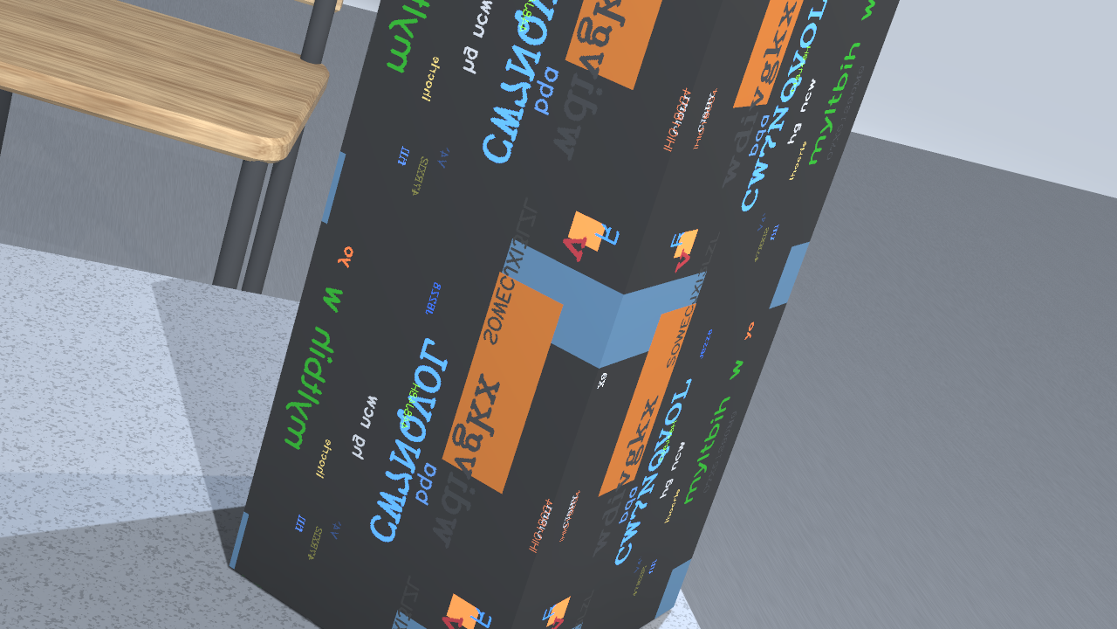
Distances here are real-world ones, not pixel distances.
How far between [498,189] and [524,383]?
0.040 m

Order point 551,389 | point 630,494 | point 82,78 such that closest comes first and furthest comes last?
1. point 551,389
2. point 630,494
3. point 82,78

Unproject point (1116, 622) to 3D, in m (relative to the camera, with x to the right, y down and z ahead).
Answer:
(0.817, 0.450, 2.543)

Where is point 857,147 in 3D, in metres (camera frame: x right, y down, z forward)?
(0.877, -0.490, 5.097)

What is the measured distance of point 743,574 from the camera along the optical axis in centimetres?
232.5

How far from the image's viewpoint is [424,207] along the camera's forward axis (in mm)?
363

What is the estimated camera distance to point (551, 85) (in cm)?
34.2

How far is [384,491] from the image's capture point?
38.0cm

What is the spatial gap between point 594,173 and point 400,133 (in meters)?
0.047

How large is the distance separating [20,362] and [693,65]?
233 mm

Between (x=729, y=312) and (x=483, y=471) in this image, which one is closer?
(x=483, y=471)

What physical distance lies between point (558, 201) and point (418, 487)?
0.239 feet

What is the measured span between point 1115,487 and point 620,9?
2.930 m

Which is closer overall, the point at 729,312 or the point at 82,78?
the point at 729,312

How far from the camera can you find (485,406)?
1.188 ft

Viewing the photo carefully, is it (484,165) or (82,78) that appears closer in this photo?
(484,165)

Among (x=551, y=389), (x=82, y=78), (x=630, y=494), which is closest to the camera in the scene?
(x=551, y=389)

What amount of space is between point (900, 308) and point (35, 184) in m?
1.805

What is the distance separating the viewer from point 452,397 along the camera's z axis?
36.6 centimetres

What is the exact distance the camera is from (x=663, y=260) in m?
0.350

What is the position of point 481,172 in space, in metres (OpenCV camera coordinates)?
(-0.016, -0.029, 0.354)

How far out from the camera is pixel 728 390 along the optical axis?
41.6cm

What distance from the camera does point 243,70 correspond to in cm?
213.1
